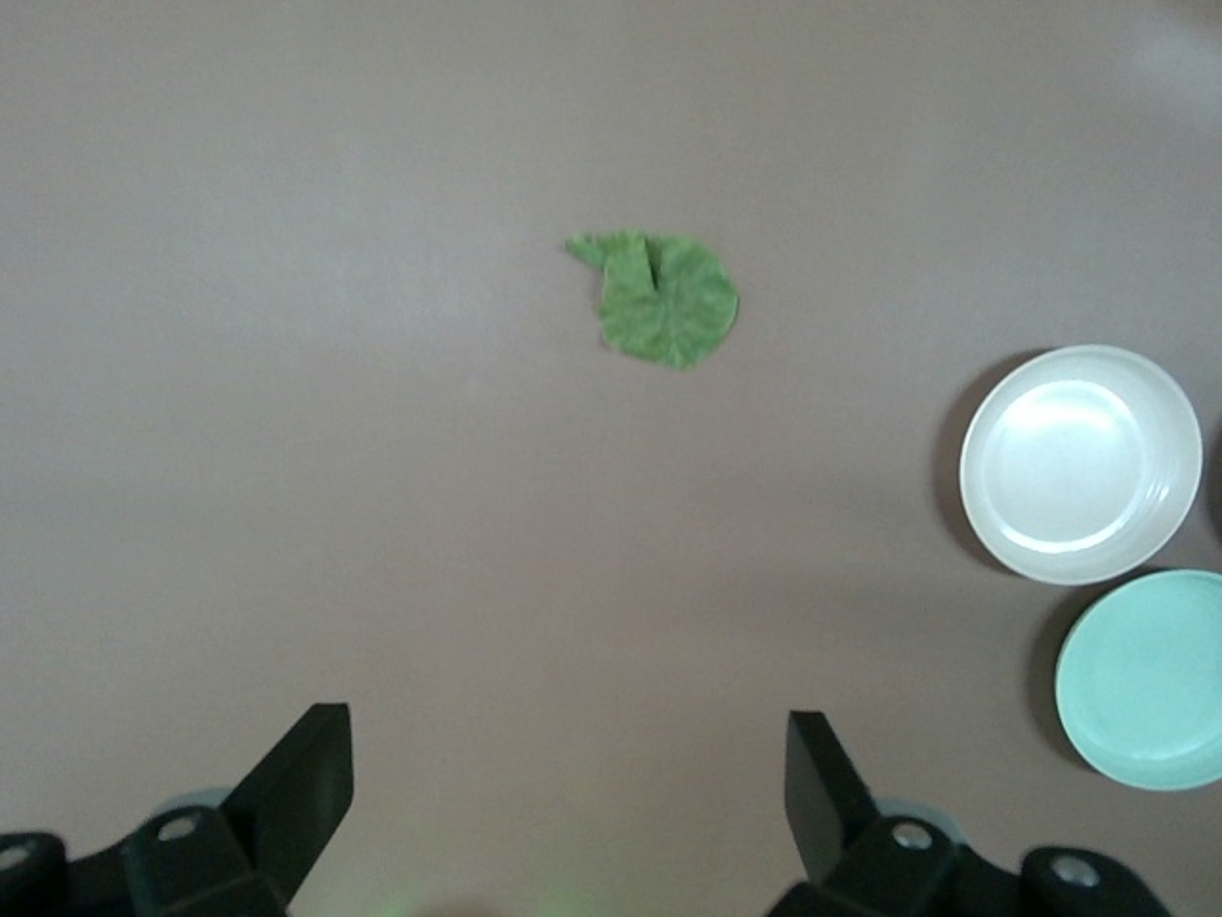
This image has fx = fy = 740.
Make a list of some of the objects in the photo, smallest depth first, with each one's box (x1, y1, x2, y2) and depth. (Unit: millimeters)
- green leaf: [565, 231, 739, 369], 614 mm
- white plate: [960, 346, 1203, 585], 625 mm
- mint green plate: [1056, 569, 1222, 791], 645 mm

